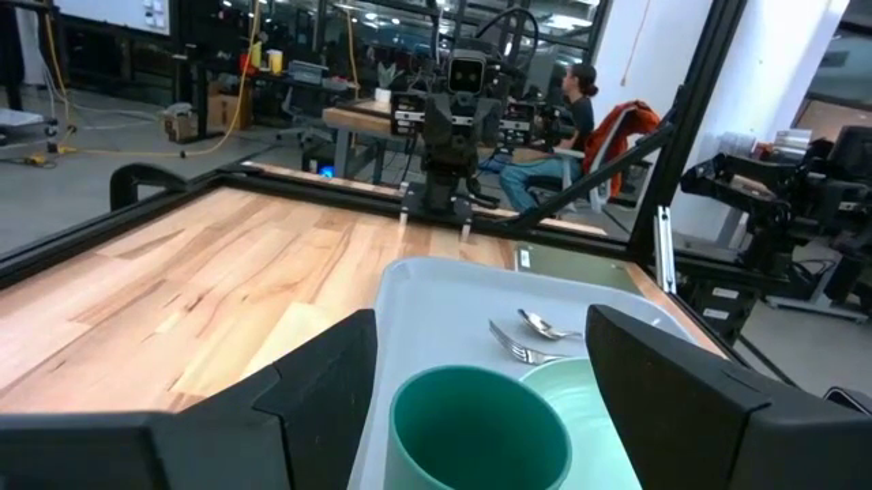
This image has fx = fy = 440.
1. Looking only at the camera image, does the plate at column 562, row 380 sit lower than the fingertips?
Yes.
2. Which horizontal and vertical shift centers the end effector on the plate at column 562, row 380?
The offset is 0.092m to the right and 0.176m down.
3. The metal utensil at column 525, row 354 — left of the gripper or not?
No
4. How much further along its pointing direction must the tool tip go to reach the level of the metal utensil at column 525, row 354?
Estimated 0.279m.
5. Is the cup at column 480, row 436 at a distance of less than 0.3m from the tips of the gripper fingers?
Yes
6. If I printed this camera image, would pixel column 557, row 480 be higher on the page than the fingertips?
No.
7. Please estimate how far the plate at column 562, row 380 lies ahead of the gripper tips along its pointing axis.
0.216m from the fingertips.
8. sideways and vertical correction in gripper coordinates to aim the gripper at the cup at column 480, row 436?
To center the cup at column 480, row 436 on the tool axis, the gripper moves 0.010m to the right and 0.116m down.
